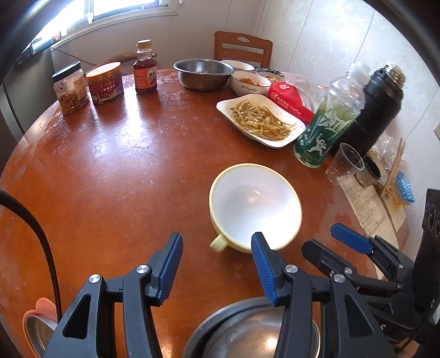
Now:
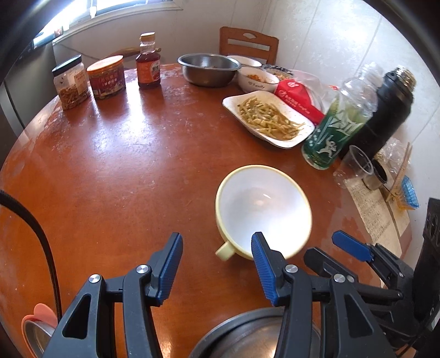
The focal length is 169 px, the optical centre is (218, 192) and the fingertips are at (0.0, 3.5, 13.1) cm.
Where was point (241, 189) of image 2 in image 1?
[233, 187]
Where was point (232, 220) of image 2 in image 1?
[226, 217]
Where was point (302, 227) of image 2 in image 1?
[293, 222]
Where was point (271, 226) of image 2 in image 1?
[263, 221]
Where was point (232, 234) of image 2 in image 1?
[226, 229]
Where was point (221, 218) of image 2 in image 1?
[215, 214]
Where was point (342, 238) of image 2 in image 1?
[341, 231]
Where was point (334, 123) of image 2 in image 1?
[323, 122]
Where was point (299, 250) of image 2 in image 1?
[289, 241]
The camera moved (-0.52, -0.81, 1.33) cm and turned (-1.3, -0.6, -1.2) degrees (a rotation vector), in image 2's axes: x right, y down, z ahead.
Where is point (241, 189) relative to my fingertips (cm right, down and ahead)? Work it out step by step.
In image 1: (233, 187)
Lens distortion: small
Without the rotation = (233, 187) rotated by (1.3, 0.6, 1.2) degrees = (235, 183)
Shift in x = 235 - 241 = -6 px, too small to triangulate
Depth ≈ 20.2 cm
Right of the camera = (x - centre x) × depth / focal length = (241 - 218) × 20.2 / 169 = 2.7 cm
Down from the camera = (y - centre y) × depth / focal length = (189 - 192) × 20.2 / 169 = -0.4 cm
Offset = (right, down, depth) - fingertips = (2.7, -0.4, 20.2) - (0.0, 3.5, 13.1) = (2.7, -3.9, 7.1) cm
Between the fingers? no
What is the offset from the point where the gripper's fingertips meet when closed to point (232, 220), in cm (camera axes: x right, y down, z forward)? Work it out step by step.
In image 1: (226, 217)
Lens distortion: small
Without the rotation = (226, 217) rotated by (1.3, 0.6, 1.2) degrees = (227, 213)
Shift in y = 213 - 220 = -7 px, too small to triangulate
Depth ≈ 19.8 cm
Right of the camera = (x - centre x) × depth / focal length = (232 - 218) × 19.8 / 169 = 1.6 cm
Down from the camera = (y - centre y) × depth / focal length = (220 - 192) × 19.8 / 169 = 3.3 cm
Offset = (right, down, depth) - fingertips = (1.6, 3.3, 19.8) - (0.0, 3.5, 13.1) = (1.6, -0.2, 6.7) cm
Between the fingers? no
